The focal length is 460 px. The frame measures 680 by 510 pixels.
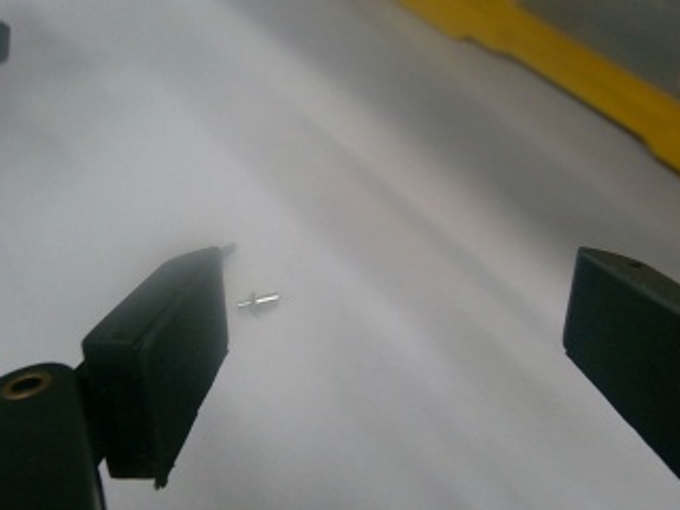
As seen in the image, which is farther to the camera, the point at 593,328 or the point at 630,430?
the point at 630,430

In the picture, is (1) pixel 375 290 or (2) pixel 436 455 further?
(1) pixel 375 290

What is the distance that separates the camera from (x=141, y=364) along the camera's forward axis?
2.58 inches

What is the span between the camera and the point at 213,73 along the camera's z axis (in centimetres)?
25.7

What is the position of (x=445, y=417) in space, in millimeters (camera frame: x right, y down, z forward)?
(39, 60, 169)

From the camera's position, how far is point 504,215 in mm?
202

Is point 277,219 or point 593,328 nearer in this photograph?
point 593,328

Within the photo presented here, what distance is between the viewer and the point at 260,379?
0.596 ft

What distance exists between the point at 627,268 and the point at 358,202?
0.139m

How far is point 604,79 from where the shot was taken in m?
0.200

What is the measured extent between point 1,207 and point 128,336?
215 mm

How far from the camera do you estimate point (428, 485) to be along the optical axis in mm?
160

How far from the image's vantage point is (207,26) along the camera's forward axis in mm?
273

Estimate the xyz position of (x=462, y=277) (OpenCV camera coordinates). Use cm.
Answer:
(5.1, 0.9, 19.2)

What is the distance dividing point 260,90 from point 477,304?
159 mm

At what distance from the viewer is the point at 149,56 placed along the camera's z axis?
0.267 metres

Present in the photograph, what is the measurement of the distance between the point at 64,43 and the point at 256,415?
0.821 ft

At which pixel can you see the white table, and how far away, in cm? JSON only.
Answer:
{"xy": [413, 426], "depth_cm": 16.9}
